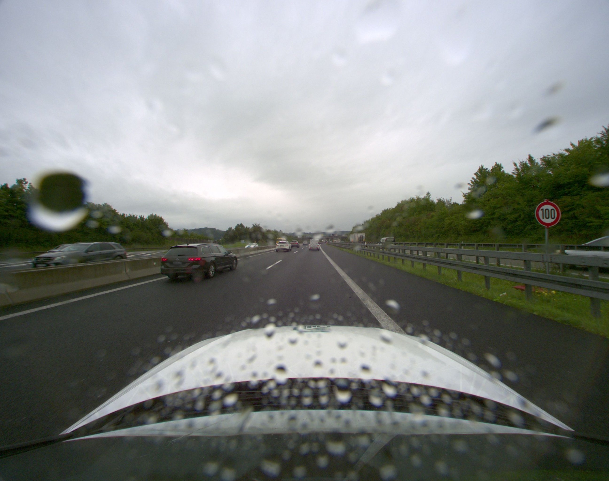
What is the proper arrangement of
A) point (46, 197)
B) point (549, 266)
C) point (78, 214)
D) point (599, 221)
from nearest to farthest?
point (549, 266)
point (599, 221)
point (46, 197)
point (78, 214)

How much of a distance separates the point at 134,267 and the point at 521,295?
13.5m

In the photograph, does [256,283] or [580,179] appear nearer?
[256,283]

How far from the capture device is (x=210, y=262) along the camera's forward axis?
30.9 ft

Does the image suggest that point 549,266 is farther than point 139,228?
No

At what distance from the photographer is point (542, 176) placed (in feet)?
73.7

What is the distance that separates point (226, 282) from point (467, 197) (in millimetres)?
41437

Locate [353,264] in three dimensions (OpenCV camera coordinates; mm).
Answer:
(2847, 1580, 14419)

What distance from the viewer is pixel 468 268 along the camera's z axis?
7345mm

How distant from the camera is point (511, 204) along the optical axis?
85.8 feet

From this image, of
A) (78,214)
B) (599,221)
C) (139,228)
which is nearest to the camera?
(599,221)

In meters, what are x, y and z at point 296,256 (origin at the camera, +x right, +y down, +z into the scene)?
(-1.19, 1.70, 22.32)

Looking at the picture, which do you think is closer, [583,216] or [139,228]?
[583,216]

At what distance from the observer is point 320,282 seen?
826 cm

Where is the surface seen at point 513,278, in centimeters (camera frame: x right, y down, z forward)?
(507, 98, 566)

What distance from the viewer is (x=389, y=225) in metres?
71.2

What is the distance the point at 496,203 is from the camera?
2752cm

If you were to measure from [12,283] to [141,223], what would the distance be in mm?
79736

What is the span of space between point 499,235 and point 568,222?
6805 mm

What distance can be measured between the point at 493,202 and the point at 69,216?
239 feet

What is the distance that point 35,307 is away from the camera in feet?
18.0

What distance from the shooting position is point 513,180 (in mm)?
27621

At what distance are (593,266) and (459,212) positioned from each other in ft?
130
